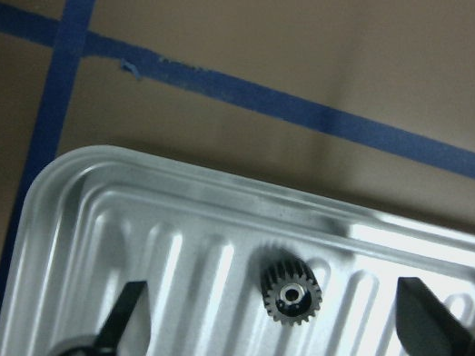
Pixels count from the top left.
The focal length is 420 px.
**distance from camera to the small black toothed bearing gear, in cm? Round it. Answer in JSON.**
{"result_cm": 16}

**need width of the small black toothed bearing gear
Use cm. Round it. Answer in JSON.**
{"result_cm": 2}

